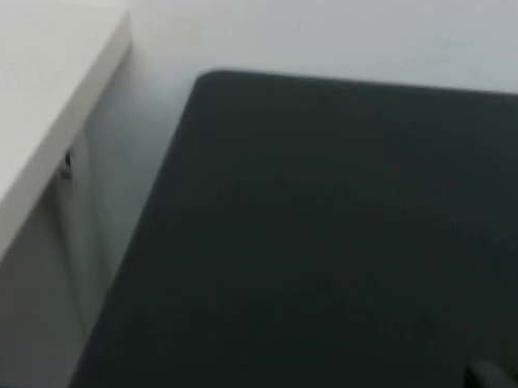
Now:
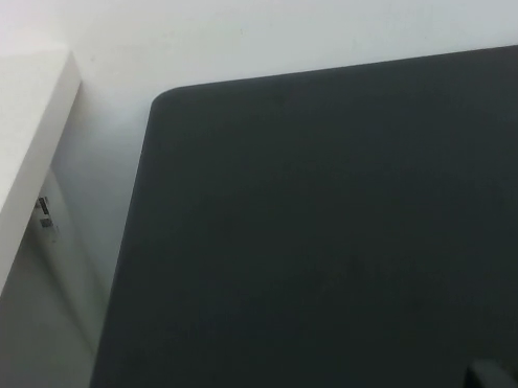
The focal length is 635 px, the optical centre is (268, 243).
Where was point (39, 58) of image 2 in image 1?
[95, 10]
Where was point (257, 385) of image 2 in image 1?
[256, 371]
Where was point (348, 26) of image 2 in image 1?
[405, 45]
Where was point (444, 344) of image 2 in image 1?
[445, 370]
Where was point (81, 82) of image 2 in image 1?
[131, 42]
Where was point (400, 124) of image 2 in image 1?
[437, 150]
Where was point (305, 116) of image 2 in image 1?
[345, 122]
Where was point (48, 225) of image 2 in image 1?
[67, 177]
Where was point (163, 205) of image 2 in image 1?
[192, 178]
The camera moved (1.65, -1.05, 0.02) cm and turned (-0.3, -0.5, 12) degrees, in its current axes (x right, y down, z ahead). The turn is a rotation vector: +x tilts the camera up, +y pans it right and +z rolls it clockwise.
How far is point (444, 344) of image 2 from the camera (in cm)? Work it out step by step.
In image 1: (445, 370)
Lens distortion: small
Without the rotation = (445, 370) rotated by (0.3, 0.5, -12) degrees = (473, 327)
Shift in x = 473 - 444 = 29 px
Pixels from centre = 473 - 268 = 205 px
Depth = (focal length * move right - pixels from centre * move ahead) / shift = (635 * 1.65 - 205 * 0.02) / 29 = (1047.75 - 4.1) / 29 = 1043.65 / 29 = 36.0 cm
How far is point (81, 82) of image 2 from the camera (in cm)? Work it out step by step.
In image 1: (131, 42)
Lens distortion: small
Without the rotation = (131, 42) rotated by (0.3, 0.5, -12) degrees = (97, 71)
Shift in x = 97 - 81 = 16 px
Pixels from centre = 97 - 268 = -171 px
Depth = (focal length * move right - pixels from centre * move ahead) / shift = (635 * 1.65 - (-171) * 0.02) / 16 = (1047.75 - (-3.42)) / 16 = 1051.17 / 16 = 65.7 cm
